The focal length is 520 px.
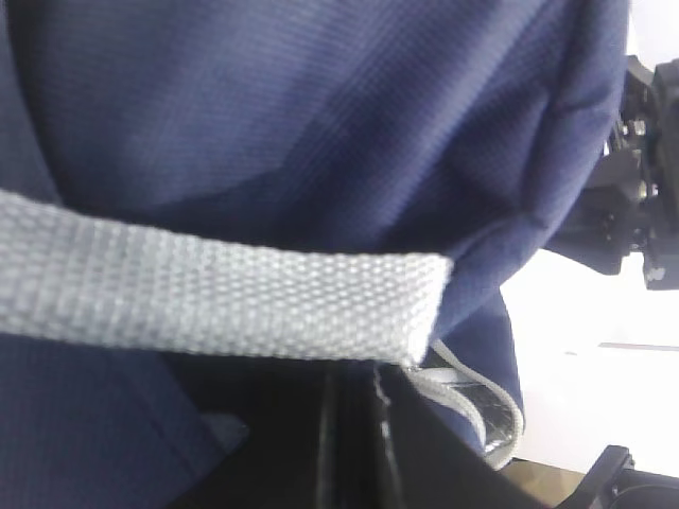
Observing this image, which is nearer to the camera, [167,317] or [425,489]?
[425,489]

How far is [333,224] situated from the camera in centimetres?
10.8

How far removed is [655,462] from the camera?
4.336ft

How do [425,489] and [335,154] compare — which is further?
[335,154]

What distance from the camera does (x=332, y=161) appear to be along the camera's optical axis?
0.356ft

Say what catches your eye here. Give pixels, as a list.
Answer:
- navy fabric [317,117]

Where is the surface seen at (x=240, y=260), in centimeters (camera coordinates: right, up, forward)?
(-1.8, -0.4, 9.5)

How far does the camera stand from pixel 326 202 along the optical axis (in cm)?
10.8

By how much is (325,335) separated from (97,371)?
0.039 metres

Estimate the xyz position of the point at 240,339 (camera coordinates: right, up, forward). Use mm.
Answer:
(-18, -18, 92)

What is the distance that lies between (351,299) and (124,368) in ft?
0.136

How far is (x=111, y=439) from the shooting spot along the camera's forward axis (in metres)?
0.087

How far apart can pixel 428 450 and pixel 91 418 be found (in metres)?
0.055

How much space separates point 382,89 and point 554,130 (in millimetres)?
44

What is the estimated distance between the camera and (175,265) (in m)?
0.090

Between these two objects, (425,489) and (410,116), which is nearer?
(425,489)

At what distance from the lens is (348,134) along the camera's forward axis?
0.108m

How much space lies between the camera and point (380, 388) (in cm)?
9.2
